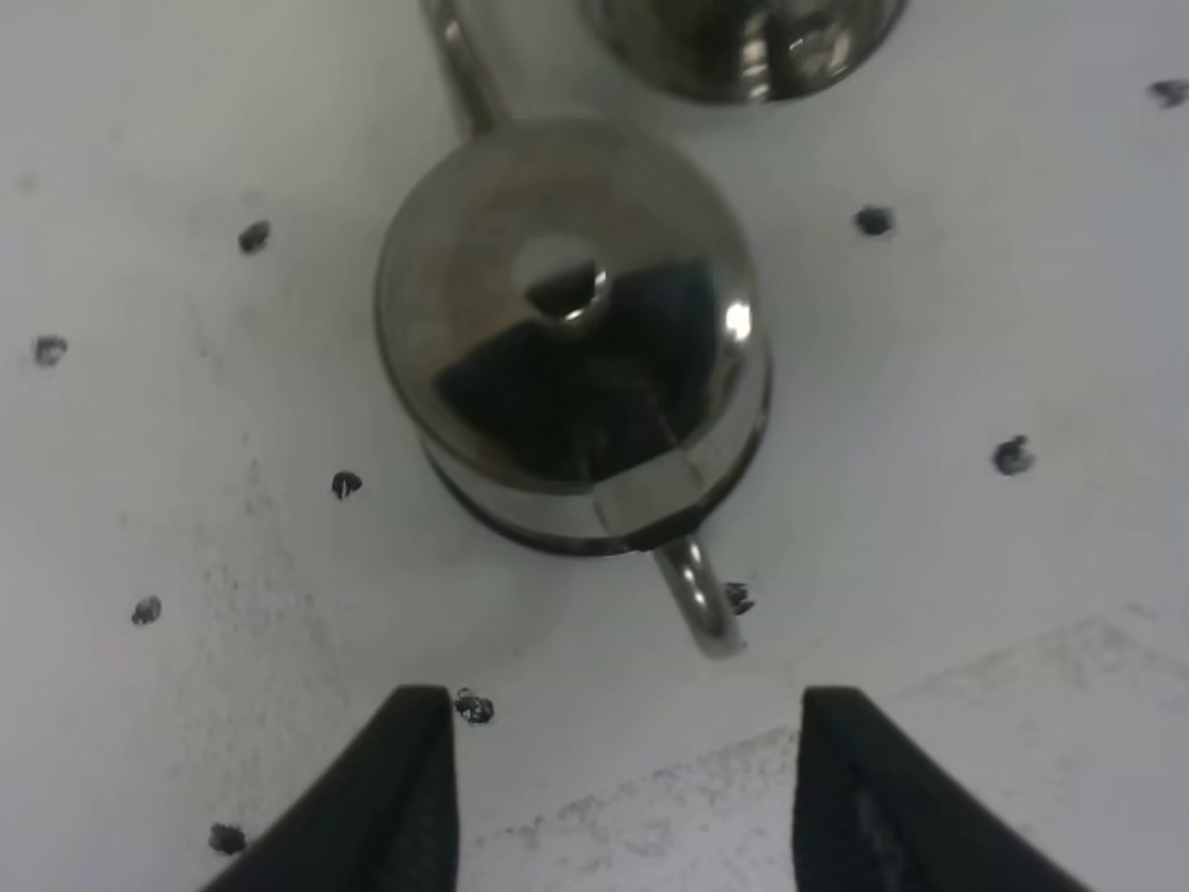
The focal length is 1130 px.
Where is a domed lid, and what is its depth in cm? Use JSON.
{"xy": [567, 283], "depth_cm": 21.1}
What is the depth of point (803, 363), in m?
0.303
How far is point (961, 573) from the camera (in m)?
0.294
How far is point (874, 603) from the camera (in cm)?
29.5
